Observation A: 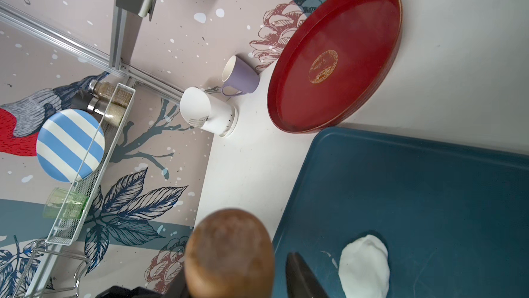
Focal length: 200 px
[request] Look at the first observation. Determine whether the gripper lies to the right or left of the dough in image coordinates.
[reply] Left
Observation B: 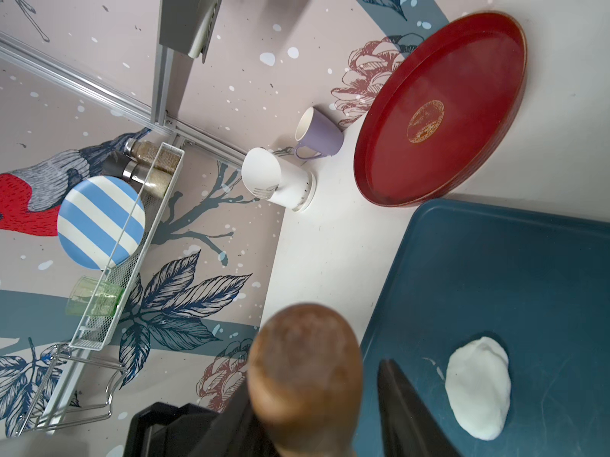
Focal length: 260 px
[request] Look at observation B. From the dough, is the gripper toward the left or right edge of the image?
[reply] Left
